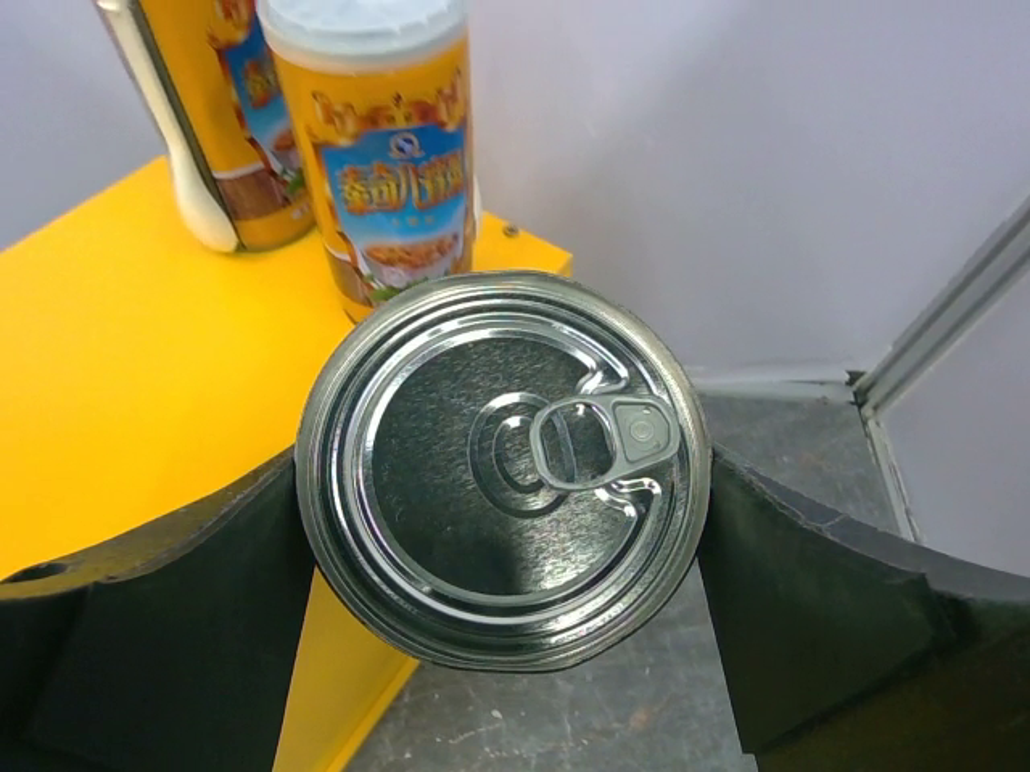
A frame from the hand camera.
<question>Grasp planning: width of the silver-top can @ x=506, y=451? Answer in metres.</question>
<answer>approximately 0.081 m</answer>
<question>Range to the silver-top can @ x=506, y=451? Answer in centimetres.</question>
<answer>approximately 12.8 cm</answer>
